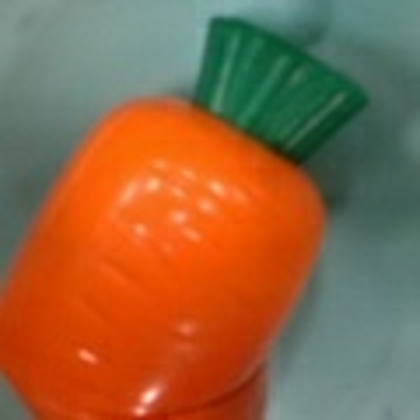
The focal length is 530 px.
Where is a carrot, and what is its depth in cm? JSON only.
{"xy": [159, 278], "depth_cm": 5.9}
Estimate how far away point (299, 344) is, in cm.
10.0
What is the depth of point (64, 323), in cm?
6.1
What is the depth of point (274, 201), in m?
0.062
